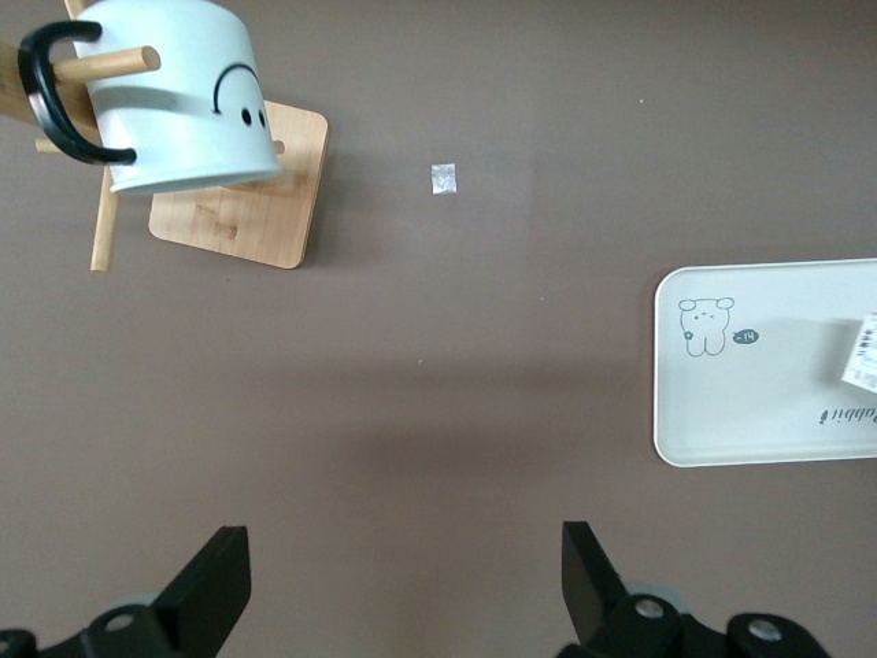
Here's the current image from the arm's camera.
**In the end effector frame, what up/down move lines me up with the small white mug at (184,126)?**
15.3 cm up

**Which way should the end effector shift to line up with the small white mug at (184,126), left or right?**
Left

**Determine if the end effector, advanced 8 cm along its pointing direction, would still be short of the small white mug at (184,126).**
Yep

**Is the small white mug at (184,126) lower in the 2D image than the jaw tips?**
Nope

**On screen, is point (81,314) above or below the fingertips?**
Above

